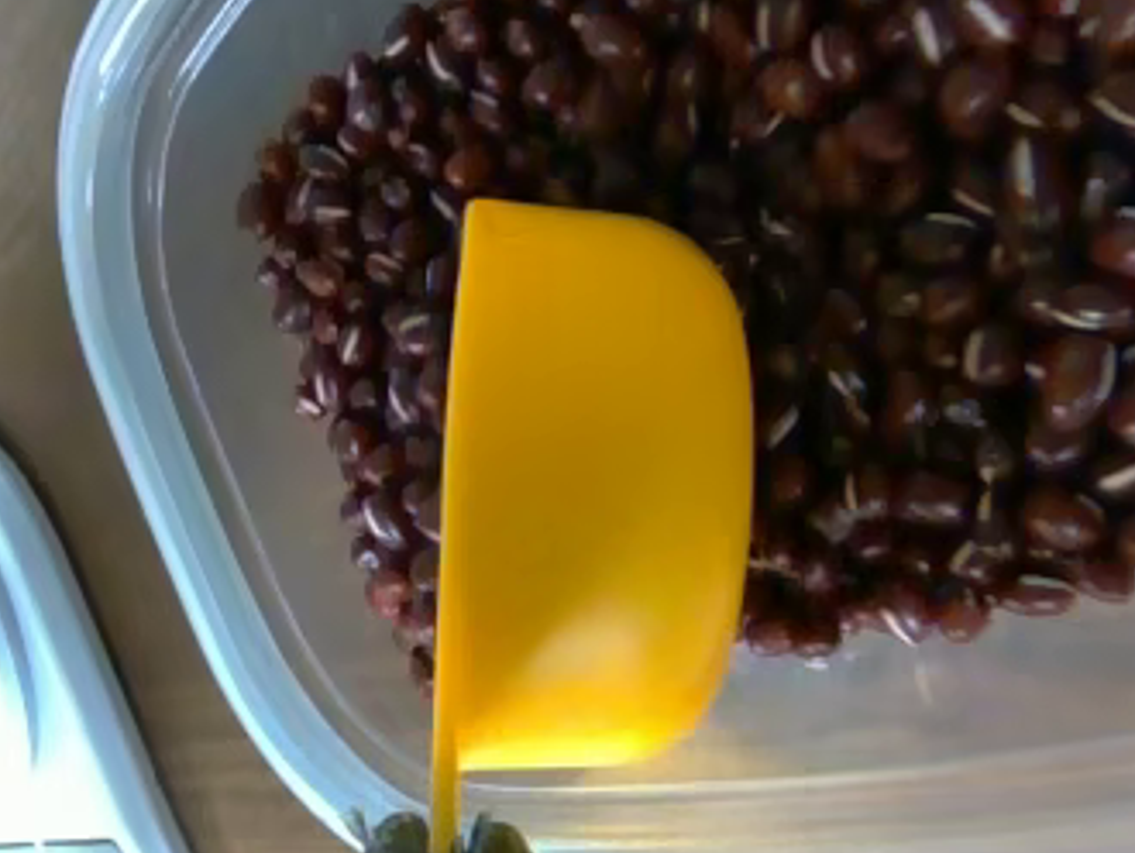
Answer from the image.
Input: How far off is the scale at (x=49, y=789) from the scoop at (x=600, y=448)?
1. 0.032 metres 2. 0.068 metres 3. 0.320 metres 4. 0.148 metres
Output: 3
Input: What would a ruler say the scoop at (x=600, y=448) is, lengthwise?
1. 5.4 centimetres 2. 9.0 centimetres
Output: 1
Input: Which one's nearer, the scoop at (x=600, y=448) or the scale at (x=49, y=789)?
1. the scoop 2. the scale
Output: 1
